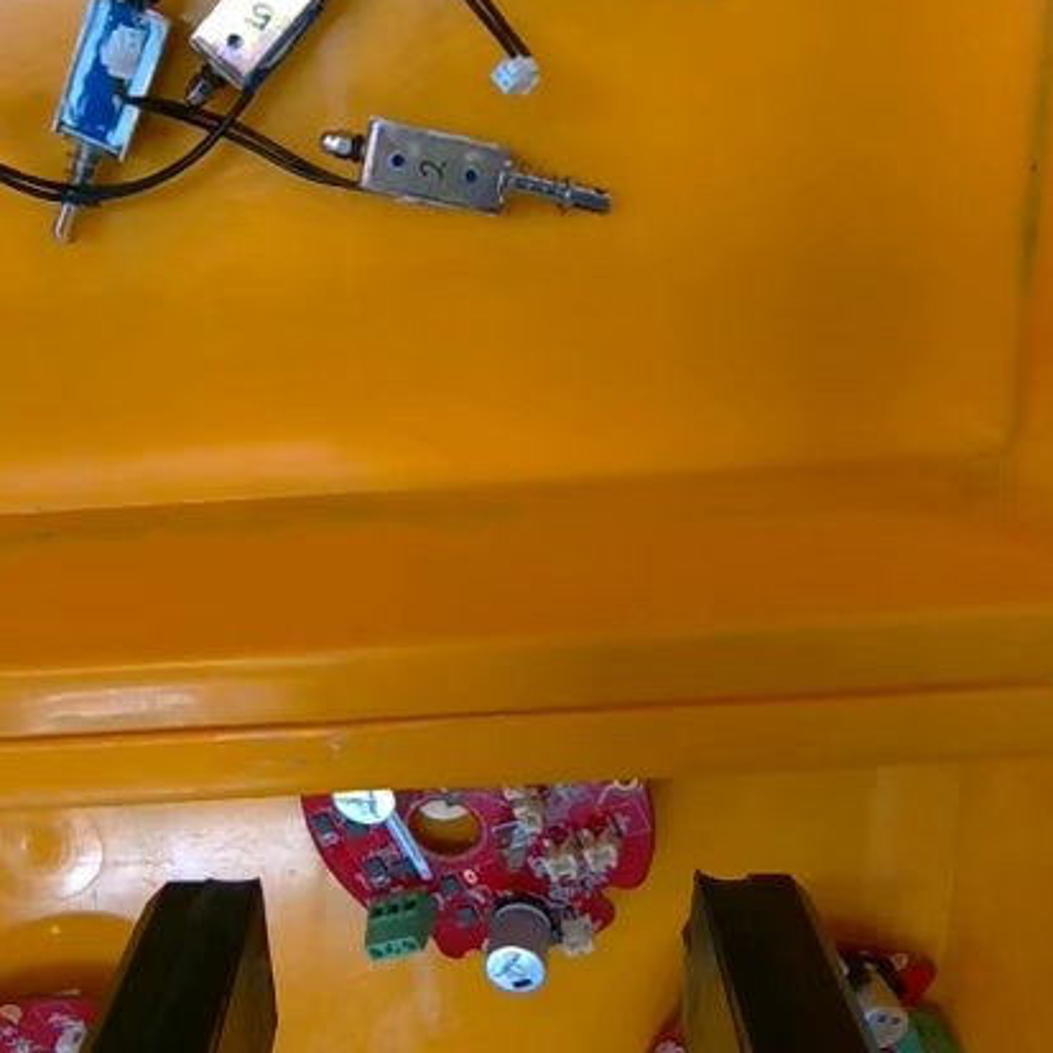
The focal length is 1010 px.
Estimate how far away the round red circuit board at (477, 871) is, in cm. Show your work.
Actual span ≈ 8.3 cm
Endpoints: (341, 879), (649, 863)
Apparent span = √((649 - 341)² + (879 - 863)²) = 308 px
Distance = focal length × actual span / apparent span = 1010 × 8.3 / 308 = 27.2 cm
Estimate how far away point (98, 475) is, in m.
0.238
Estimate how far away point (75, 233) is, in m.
0.221
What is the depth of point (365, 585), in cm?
20.3
